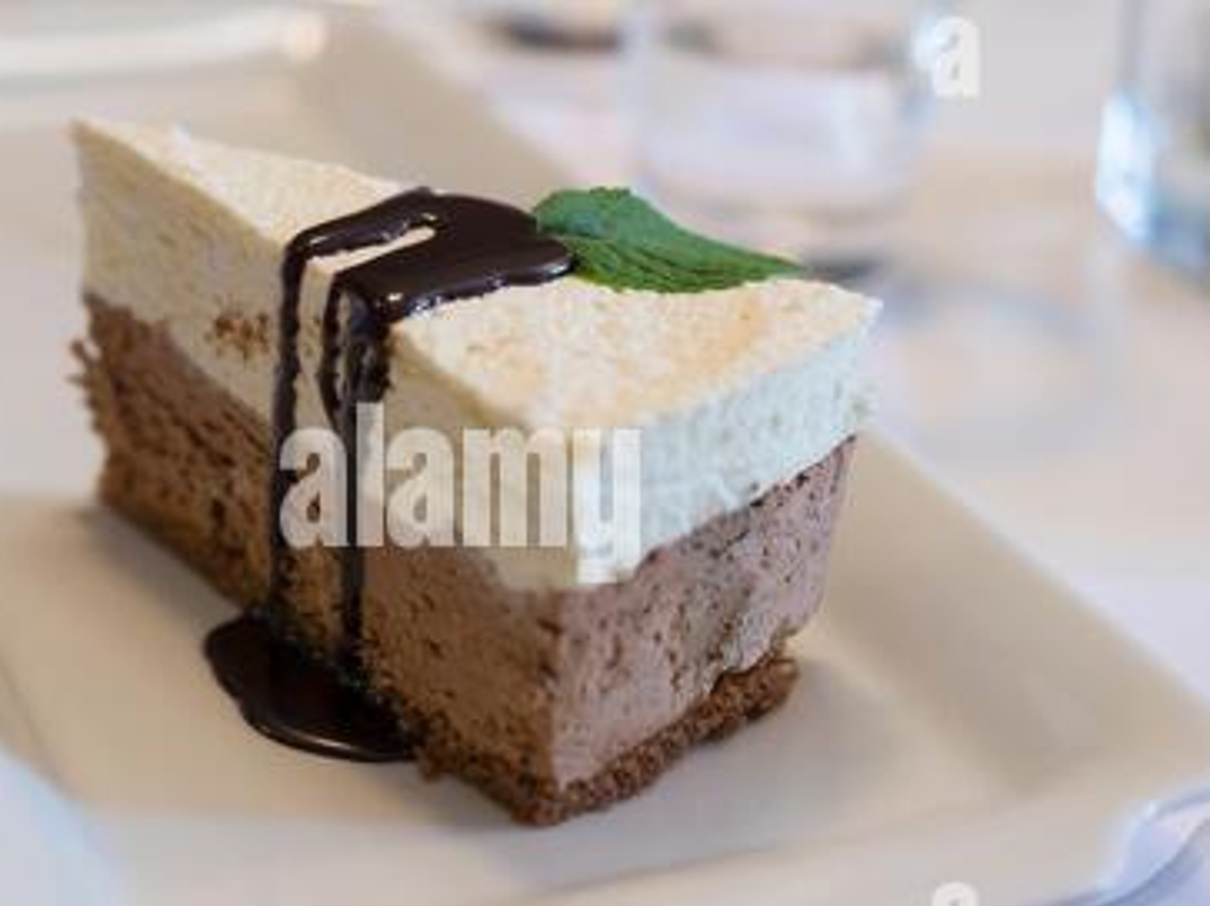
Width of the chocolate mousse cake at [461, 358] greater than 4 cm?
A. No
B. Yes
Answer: B.
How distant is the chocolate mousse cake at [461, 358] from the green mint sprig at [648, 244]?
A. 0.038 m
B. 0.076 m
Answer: A.
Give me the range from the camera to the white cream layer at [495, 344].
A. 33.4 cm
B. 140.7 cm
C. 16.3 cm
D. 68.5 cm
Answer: A.
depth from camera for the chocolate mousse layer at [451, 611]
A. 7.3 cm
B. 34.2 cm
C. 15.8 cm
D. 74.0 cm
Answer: B.
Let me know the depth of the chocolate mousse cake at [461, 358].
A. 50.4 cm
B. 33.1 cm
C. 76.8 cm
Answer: B.
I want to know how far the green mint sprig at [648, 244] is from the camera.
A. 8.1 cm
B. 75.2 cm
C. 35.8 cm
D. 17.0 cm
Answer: C.
